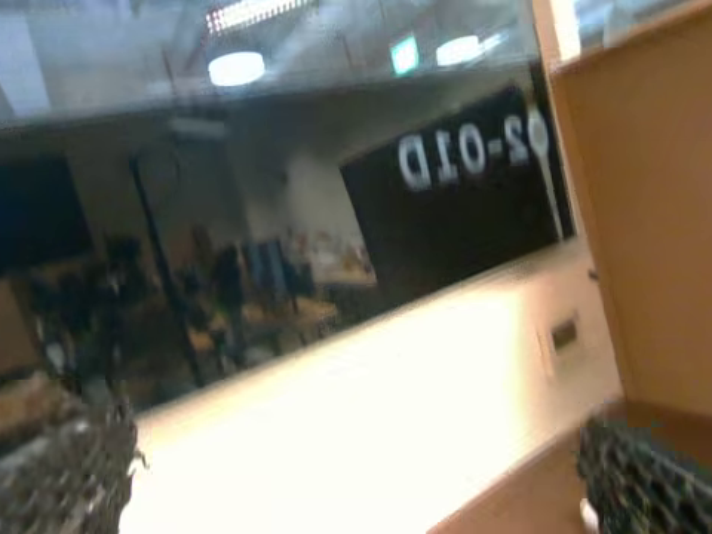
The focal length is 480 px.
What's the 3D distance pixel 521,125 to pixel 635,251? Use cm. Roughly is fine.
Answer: Approx. 37 cm.
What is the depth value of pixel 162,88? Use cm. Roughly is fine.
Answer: Approx. 71 cm.
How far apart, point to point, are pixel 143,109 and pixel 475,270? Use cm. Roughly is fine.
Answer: Approx. 66 cm.
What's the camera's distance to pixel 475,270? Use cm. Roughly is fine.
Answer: Approx. 98 cm.
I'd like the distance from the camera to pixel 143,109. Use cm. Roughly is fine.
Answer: Approx. 69 cm.
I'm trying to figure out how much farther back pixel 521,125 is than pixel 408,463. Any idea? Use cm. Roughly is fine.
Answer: Approx. 20 cm.
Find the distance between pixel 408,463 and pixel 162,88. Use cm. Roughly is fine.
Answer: Approx. 74 cm.
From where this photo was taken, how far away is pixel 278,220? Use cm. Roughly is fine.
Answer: Approx. 78 cm.
